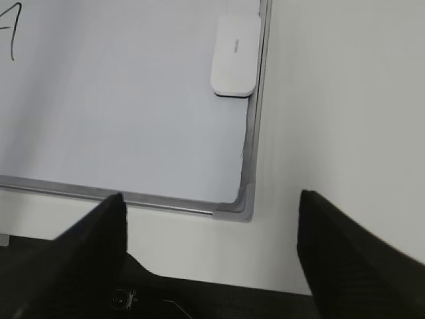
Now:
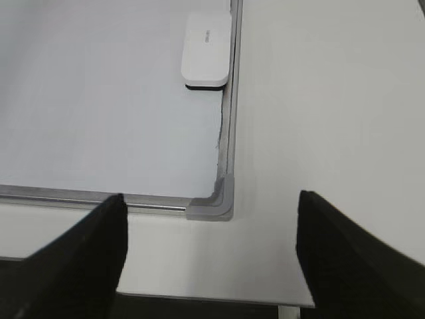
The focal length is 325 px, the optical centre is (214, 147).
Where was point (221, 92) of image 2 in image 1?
[247, 100]
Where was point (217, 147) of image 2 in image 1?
[241, 156]
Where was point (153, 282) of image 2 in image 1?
[188, 269]
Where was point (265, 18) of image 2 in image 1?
[292, 19]
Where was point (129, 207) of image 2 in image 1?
[168, 207]
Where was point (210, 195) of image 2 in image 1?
[233, 201]
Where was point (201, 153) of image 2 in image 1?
[227, 161]
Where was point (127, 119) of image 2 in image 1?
[163, 125]
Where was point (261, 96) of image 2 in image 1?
[283, 107]
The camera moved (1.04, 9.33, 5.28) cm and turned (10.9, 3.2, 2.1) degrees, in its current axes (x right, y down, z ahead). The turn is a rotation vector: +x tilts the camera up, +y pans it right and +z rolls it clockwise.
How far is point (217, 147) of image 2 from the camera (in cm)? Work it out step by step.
In image 1: (241, 156)
Lens distortion: small
With the camera's turn undone = (241, 156) rotated by (-10.9, -3.2, -2.1) degrees = (225, 218)
Disparity in y = 218 − 147 = 71 px
Pixels from centre = 218 − 147 = 71 px
Depth = (focal length × move down − pixels from centre × move ahead) / disparity = (325 × 9.33 − 71 × 5.28) / 71 = (3032.25 − 374.88) / 71 = 2657.37 / 71 = 37.4 cm
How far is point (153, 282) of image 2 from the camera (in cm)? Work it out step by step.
In image 1: (188, 269)
Lens distortion: small
With the camera's turn undone = (188, 269) rotated by (-10.9, -3.2, -2.1) degrees = (172, 348)
Disparity in y = 348 − 282 = 66 px
Pixels from centre = 348 − 147 = 201 px
Depth = (focal length × move down − pixels from centre × move ahead) / disparity = (325 × 9.33 − 201 × 5.28) / 66 = (3032.25 − 1061.28) / 66 = 1970.97 / 66 = 29.9 cm
